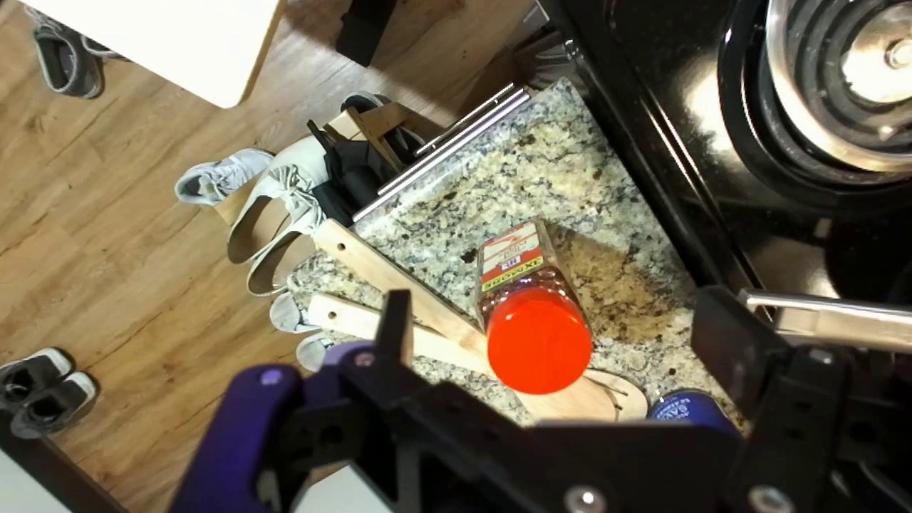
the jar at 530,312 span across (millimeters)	54
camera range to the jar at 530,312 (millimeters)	271
